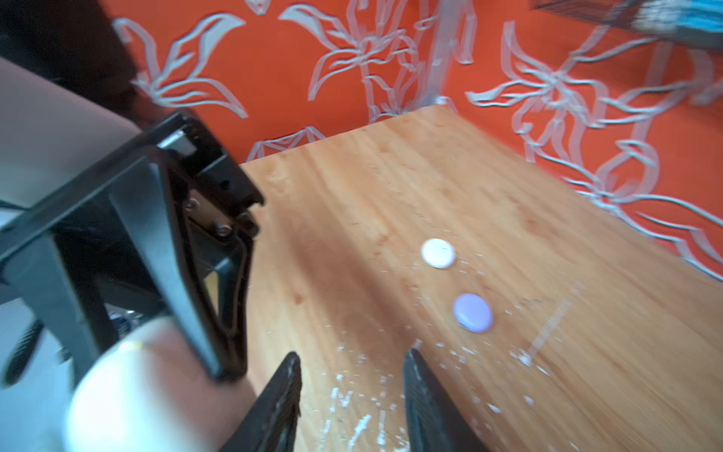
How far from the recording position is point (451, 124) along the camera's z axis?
70.1cm

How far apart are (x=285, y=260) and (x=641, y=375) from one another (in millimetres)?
498

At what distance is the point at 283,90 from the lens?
0.581m

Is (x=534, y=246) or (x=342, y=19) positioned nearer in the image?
(x=534, y=246)

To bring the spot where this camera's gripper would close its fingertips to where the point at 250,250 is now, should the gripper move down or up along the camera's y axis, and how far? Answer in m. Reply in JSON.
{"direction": "up", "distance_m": 0.034}

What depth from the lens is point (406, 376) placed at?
9.0 centimetres

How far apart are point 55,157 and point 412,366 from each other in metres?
0.147

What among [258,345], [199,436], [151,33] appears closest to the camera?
[199,436]

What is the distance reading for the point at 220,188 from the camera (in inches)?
5.19

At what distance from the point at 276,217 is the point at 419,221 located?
26.7 cm

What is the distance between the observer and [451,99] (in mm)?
768

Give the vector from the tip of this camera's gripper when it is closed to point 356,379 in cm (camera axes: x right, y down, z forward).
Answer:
(0.5, 13.4, 21.6)

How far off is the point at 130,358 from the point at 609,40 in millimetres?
714

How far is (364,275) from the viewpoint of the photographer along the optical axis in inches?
15.79

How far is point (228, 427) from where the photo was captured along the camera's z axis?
72mm

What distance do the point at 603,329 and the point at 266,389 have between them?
1.574 feet

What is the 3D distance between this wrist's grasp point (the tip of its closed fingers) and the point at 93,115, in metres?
0.130

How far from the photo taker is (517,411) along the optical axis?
0.293 metres

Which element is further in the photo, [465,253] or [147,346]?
[465,253]

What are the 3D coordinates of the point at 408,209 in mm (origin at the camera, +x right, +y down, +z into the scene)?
(107, -16, 493)

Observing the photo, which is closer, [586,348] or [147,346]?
[147,346]

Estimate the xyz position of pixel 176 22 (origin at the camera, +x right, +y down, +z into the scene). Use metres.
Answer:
(-0.296, -0.308, 0.424)

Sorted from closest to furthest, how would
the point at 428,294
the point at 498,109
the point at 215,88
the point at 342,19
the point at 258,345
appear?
the point at 258,345 < the point at 428,294 < the point at 215,88 < the point at 342,19 < the point at 498,109

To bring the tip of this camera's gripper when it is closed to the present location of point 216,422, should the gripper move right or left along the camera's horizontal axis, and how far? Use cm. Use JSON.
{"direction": "left", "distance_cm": 3.7}

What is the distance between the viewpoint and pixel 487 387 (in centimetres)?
30.8

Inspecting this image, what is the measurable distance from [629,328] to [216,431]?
1.714 feet

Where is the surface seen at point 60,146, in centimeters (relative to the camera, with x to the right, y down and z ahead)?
(-10.7, -2.5, 9.2)
